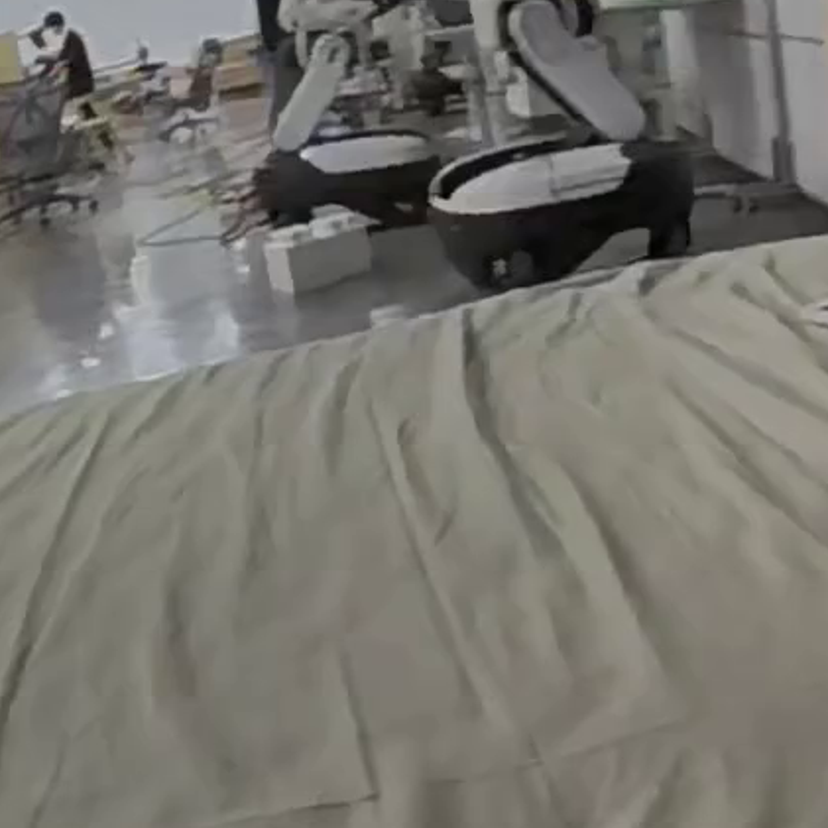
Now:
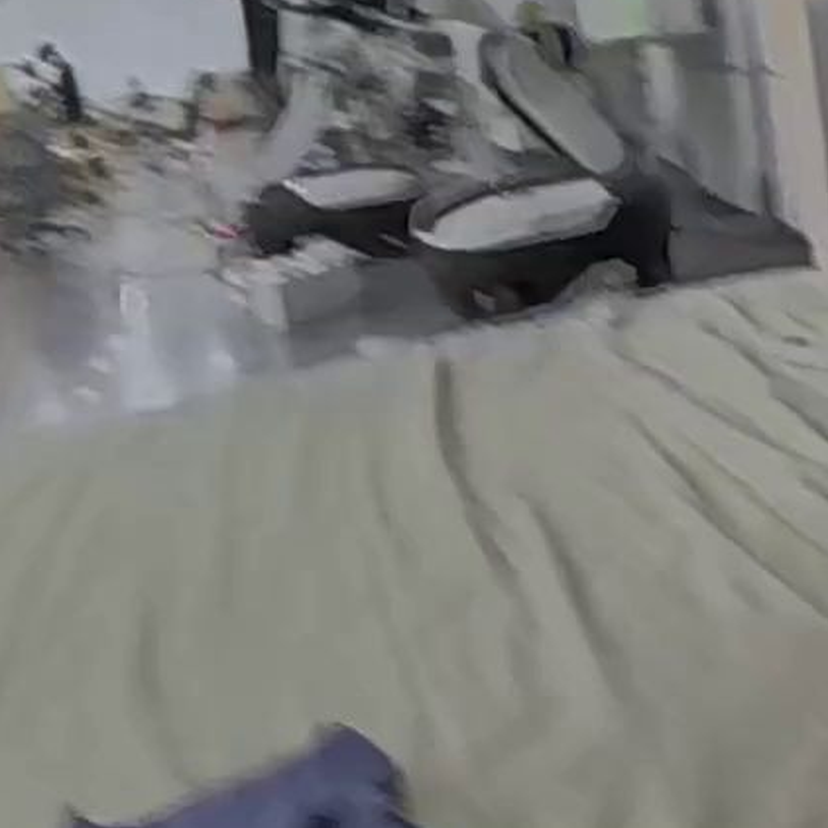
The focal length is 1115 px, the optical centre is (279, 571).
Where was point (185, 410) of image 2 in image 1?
[204, 379]
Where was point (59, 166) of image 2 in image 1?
[68, 135]
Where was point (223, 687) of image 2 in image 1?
[255, 660]
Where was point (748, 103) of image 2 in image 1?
[765, 68]
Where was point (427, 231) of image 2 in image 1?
[444, 197]
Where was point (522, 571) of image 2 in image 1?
[561, 539]
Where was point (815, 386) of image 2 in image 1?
out of view
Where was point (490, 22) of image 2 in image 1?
out of view
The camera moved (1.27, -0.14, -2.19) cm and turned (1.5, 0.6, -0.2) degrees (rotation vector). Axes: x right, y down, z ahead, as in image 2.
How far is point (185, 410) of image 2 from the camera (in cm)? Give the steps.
In image 1: (204, 379)
Lens distortion: small
With the camera's turn undone = (204, 379) rotated by (-1.5, -0.6, 0.2) degrees = (193, 409)
Disparity in x = 193 − 185 = 8 px, too small to triangulate
Estimated depth ≈ 117.1 cm
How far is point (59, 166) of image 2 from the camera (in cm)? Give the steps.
In image 1: (68, 135)
Lens distortion: too large to triangulate
Estimated depth ≈ 640.3 cm
